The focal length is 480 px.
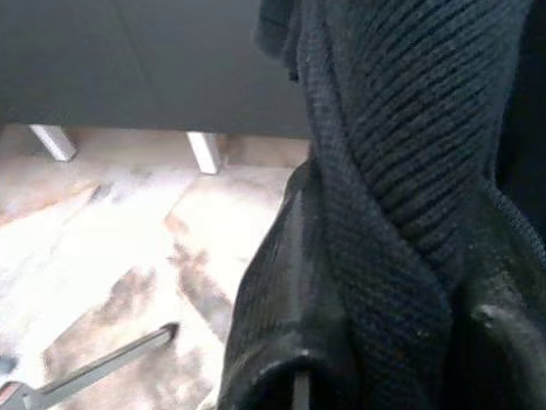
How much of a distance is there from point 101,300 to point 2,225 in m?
0.357

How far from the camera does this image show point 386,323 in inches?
2.17

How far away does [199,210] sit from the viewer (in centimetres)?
103.8

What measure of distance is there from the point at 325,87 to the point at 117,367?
2.533ft

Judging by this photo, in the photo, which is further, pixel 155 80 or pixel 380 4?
pixel 155 80

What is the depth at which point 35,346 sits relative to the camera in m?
0.903

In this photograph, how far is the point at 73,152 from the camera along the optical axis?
1.181 metres

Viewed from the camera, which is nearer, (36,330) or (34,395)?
(34,395)

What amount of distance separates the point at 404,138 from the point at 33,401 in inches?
23.66

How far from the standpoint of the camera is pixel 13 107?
91.7 centimetres

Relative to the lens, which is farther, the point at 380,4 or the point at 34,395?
the point at 34,395

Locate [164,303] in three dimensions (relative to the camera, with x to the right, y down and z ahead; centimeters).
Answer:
(-20.2, 18.6, 90.9)

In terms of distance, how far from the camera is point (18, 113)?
0.925 meters

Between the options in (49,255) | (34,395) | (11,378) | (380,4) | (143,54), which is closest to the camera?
(380,4)

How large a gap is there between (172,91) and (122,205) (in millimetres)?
386

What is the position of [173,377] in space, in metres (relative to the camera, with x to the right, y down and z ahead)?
(-0.166, 0.292, 0.818)

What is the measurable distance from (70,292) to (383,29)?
1.017m

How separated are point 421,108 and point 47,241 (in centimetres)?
112.8

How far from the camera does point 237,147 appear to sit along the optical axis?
1.138m

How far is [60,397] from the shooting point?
610 millimetres

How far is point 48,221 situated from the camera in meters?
1.096

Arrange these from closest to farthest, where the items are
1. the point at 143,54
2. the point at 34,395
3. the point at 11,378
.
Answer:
the point at 34,395 → the point at 143,54 → the point at 11,378

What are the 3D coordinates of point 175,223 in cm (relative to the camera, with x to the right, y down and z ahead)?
(-20.7, 3.8, 102.8)
